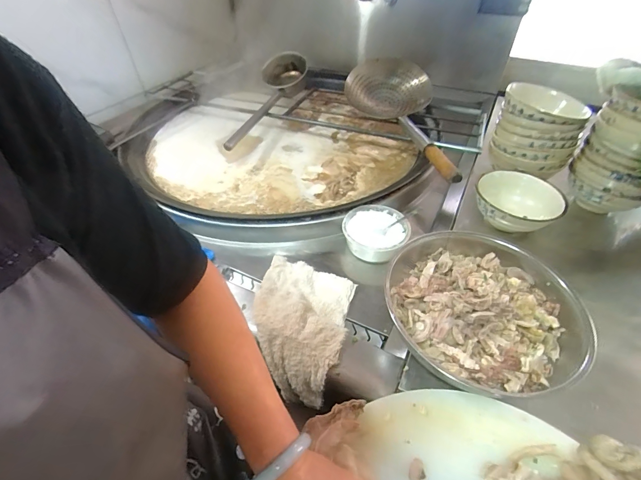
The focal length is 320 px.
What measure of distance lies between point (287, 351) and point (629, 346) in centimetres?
48.5

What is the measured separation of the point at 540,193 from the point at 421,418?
425 millimetres

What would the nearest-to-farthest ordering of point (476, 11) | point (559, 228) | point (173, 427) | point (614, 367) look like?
1. point (173, 427)
2. point (614, 367)
3. point (476, 11)
4. point (559, 228)

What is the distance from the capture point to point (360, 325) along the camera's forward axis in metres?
0.582

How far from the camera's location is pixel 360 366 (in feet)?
1.609

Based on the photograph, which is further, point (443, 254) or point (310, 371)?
point (443, 254)

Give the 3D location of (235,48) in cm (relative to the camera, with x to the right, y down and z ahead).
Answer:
(-29.1, -65.8, 109.3)

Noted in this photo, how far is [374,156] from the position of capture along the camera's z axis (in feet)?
2.803

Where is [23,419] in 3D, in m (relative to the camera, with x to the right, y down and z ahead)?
(-0.113, 0.069, 0.122)

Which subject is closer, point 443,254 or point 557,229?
point 443,254

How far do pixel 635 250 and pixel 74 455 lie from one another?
78.2 centimetres

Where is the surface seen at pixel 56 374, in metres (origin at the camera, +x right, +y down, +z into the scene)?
(-0.113, 0.058, 0.137)

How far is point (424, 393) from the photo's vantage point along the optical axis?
413mm

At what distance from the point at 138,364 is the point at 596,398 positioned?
53.4cm

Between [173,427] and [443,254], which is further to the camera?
[443,254]

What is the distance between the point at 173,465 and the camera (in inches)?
8.61

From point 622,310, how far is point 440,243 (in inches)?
10.83

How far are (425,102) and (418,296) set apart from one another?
494 mm

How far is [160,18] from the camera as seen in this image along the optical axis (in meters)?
0.879

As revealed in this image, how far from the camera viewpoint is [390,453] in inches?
14.66

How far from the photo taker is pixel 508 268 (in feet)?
1.626

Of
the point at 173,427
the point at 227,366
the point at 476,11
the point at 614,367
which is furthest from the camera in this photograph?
the point at 476,11

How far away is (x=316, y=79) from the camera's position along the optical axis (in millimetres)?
1046
